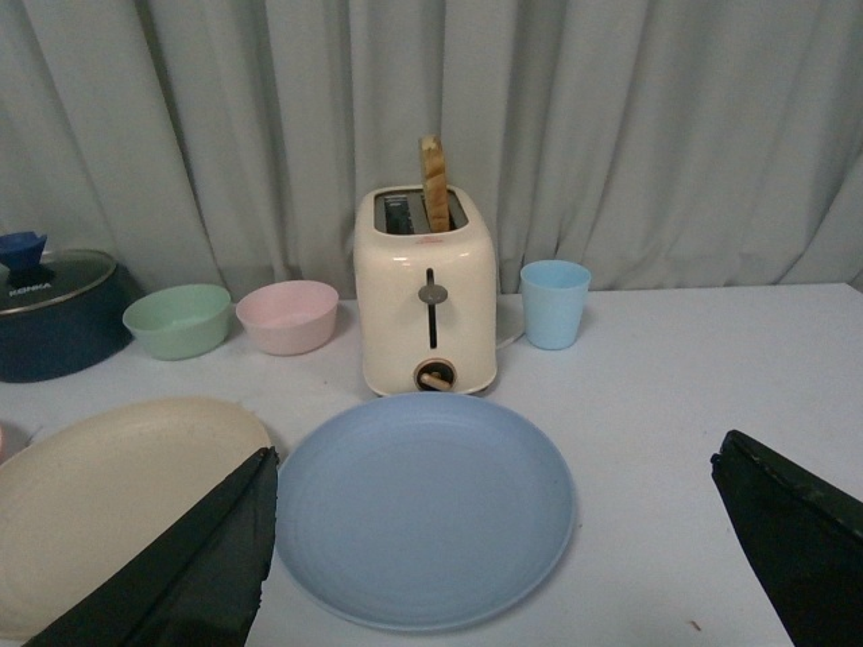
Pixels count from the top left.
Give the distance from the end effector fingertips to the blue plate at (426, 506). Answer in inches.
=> 13.3 inches
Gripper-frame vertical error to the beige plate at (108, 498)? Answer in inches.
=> down: 10.5 inches
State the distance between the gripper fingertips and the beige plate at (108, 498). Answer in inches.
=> 17.6 inches
